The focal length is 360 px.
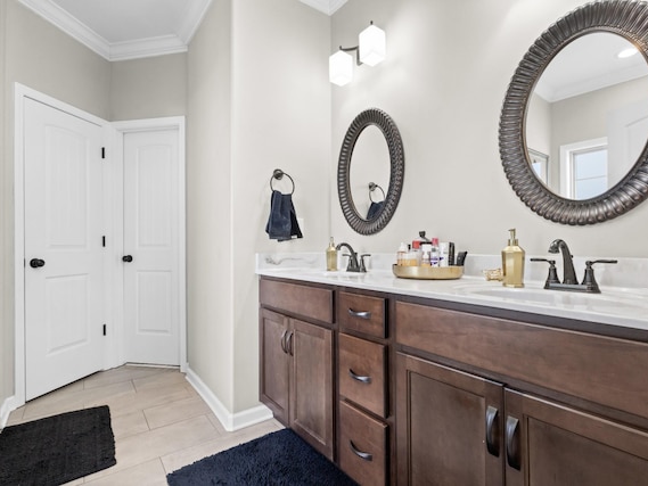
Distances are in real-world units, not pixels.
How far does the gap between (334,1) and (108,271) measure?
9.13 ft

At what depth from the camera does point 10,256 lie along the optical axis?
2388mm

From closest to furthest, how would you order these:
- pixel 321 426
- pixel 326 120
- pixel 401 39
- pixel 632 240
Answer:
pixel 632 240 < pixel 321 426 < pixel 401 39 < pixel 326 120

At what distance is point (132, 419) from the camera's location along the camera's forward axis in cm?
220

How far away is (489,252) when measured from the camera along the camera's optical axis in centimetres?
158

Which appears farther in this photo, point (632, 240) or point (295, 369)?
point (295, 369)

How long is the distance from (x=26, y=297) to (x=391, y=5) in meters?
3.03

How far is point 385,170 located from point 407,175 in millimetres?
172

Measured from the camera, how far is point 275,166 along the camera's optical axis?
227 centimetres

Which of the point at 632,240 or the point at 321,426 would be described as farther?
the point at 321,426

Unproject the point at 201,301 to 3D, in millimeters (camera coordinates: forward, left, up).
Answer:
(2691, 922, -435)

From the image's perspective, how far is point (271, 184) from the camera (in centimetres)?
226

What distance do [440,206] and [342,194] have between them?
77cm

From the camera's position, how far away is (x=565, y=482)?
0.80 metres

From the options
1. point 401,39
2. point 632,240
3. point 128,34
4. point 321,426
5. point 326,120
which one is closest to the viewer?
point 632,240

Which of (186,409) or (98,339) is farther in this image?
(98,339)

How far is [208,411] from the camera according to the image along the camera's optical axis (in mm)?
2304

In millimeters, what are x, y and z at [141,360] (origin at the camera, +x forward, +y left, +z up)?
(3176, 1610, -1037)

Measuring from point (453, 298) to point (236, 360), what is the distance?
4.91 ft

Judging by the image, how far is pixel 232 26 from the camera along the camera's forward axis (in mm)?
2113

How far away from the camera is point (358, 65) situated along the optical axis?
7.56ft

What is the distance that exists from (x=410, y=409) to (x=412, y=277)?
595 millimetres

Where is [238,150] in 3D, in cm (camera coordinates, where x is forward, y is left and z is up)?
(213, 51, 55)
